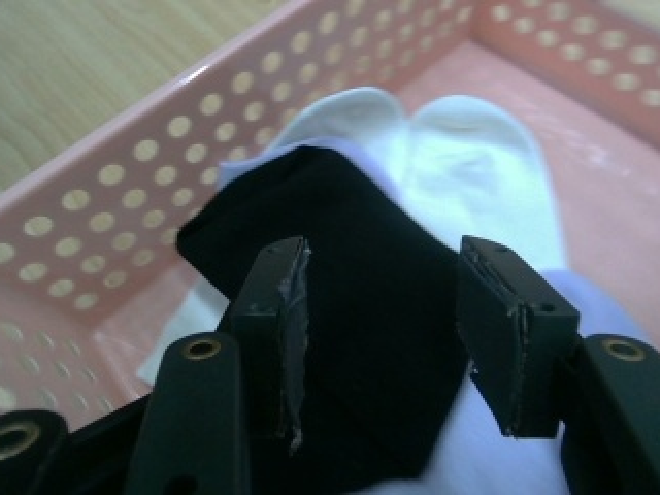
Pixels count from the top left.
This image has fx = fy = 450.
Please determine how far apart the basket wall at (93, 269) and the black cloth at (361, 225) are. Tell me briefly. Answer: From the basket wall at (93, 269) to the black cloth at (361, 225) it is 113 mm.
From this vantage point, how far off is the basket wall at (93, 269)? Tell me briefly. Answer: The distance from the camera to the basket wall at (93, 269) is 188 mm.
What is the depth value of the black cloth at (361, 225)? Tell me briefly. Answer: The range from the camera to the black cloth at (361, 225) is 192 mm.
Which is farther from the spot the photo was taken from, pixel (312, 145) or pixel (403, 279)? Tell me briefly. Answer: Of pixel (312, 145) and pixel (403, 279), the one sitting further away is pixel (312, 145).
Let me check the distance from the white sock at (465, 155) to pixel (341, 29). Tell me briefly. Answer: Measured in 3D, the distance from the white sock at (465, 155) to pixel (341, 29) is 83 mm.
